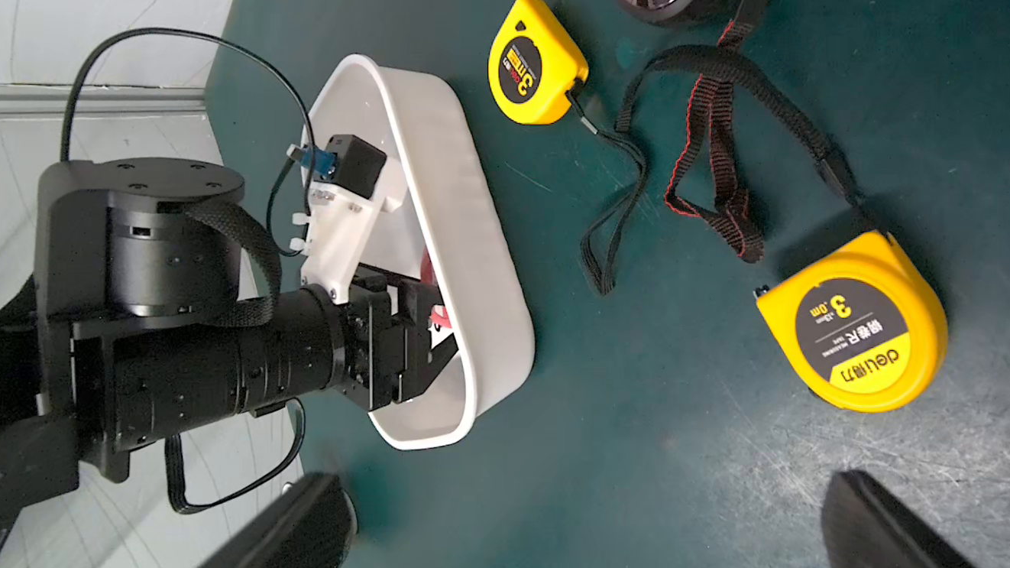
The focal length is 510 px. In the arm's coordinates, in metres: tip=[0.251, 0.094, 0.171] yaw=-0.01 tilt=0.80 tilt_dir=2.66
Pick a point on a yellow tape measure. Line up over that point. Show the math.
Yellow tape measure: at (855, 316)
Spot straight below the gripper: (821, 321)
Error right in the image: about 0.011 m
Error up in the image: about 0.004 m
Image right, in the arm's axes = (cos(yaw), sin(yaw)) = (cos(-0.01), sin(-0.01)) = (1.000, -0.010)
Image up, in the arm's axes = (-sin(yaw), cos(yaw)) = (0.010, 1.000)
Move = error right * image right + error up * image up = 0.011 * (1.000, -0.010) + 0.004 * (0.010, 1.000) = (0.011, 0.004) m
New position = tip + move = (0.251, 0.094) + (0.011, 0.004) = (0.262, 0.098) m
Length of the move = sqrt(0.011^2 + 0.004^2) = 0.012 m
Lined up before moving (within 0.02 m)? 0.012 < 0.02, so yes
